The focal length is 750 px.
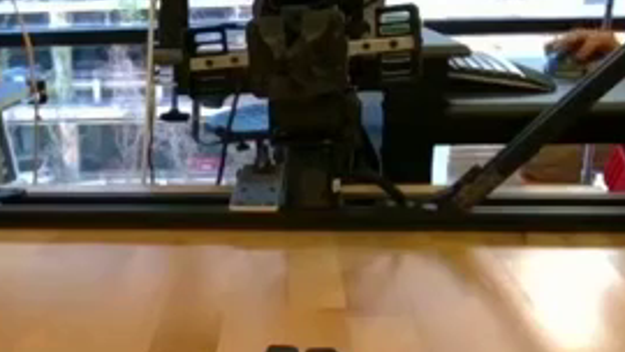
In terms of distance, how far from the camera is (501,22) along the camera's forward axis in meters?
3.399

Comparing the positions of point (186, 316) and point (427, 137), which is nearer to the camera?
point (186, 316)

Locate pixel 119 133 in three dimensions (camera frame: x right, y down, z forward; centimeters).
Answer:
(-90.4, -19.9, 343.8)

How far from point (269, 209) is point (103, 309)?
24.1 centimetres

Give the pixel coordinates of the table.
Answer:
[253, 339]

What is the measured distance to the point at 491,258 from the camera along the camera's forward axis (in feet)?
2.249

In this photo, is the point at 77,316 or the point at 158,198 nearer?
the point at 77,316

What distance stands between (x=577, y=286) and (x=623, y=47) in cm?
23.9

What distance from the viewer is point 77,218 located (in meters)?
0.767

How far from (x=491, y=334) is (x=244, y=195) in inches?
13.27

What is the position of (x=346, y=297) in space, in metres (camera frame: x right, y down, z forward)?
(0.025, 0.097, 0.599)

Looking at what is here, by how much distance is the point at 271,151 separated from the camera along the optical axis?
2.810 ft

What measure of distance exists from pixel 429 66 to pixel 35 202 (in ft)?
1.932

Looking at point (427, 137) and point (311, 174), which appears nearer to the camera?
point (311, 174)

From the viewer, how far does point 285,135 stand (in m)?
0.743

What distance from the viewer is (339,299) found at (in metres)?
0.594

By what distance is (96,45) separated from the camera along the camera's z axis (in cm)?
337.2

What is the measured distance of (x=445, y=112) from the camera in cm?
112.6
